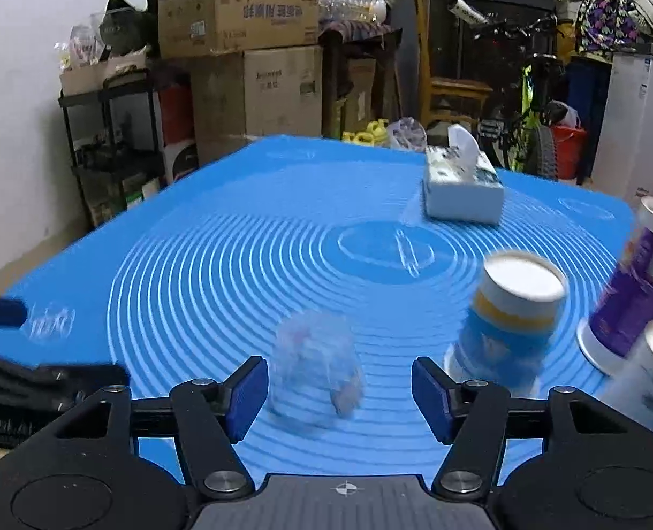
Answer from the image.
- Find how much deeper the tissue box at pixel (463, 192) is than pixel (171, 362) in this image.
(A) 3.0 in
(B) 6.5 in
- (B) 6.5 in
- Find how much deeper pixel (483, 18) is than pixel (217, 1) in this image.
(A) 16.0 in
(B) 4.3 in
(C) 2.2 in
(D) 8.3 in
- (A) 16.0 in
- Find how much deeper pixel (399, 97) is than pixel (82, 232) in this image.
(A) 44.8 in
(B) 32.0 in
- (B) 32.0 in
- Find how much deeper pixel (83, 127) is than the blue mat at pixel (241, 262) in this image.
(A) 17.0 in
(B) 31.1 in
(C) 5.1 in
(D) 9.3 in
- (B) 31.1 in
